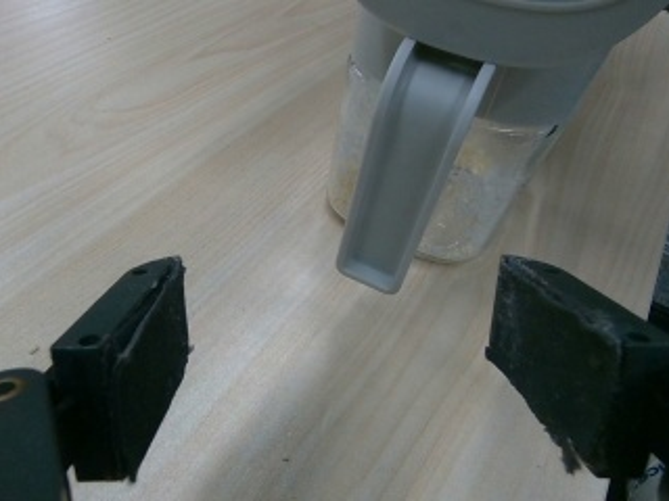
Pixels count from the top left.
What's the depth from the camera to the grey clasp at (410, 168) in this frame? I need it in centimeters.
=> It's 11.9 centimeters away.
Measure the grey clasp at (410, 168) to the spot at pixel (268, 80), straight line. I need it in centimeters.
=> Roughly 16.5 centimeters.
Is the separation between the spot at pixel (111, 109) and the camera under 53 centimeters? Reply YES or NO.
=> YES.
